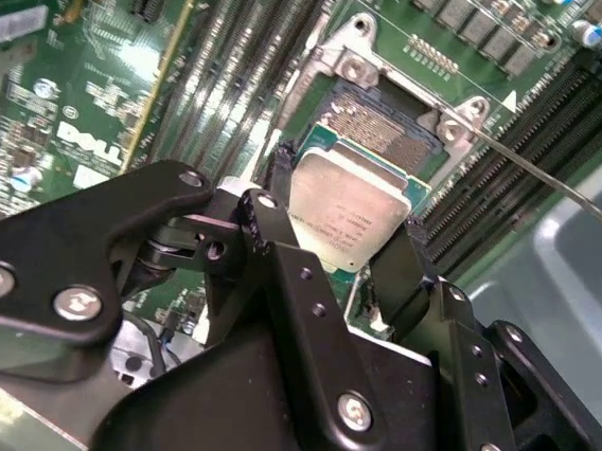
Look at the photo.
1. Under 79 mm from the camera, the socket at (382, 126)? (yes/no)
No
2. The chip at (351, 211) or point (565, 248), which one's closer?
chip at (351, 211)
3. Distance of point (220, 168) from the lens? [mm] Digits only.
182
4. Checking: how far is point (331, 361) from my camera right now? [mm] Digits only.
69
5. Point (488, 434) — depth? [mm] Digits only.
72
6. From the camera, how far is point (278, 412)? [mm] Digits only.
64
